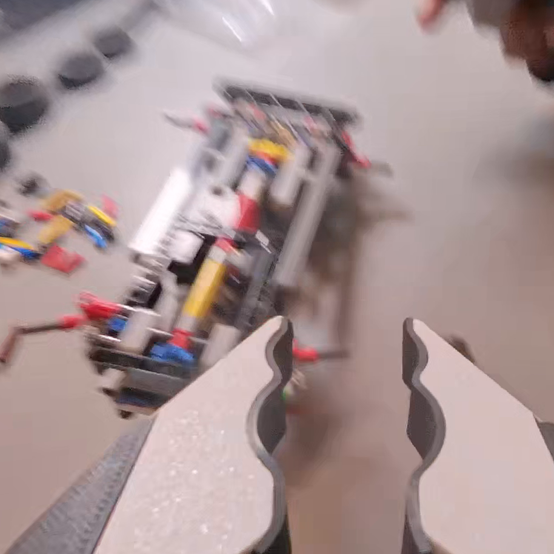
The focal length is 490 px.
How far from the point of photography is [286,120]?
1.028 feet

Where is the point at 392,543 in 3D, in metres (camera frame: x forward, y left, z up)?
(0.173, -0.045, -0.105)

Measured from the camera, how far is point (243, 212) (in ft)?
0.818

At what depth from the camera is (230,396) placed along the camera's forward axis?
0.328 ft

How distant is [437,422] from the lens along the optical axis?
8.9 cm

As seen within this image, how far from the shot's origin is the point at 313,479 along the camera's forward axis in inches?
7.82

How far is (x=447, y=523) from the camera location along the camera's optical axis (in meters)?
0.065

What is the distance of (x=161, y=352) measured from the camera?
0.190 m

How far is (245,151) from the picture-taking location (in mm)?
287

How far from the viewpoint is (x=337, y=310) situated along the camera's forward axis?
0.856ft
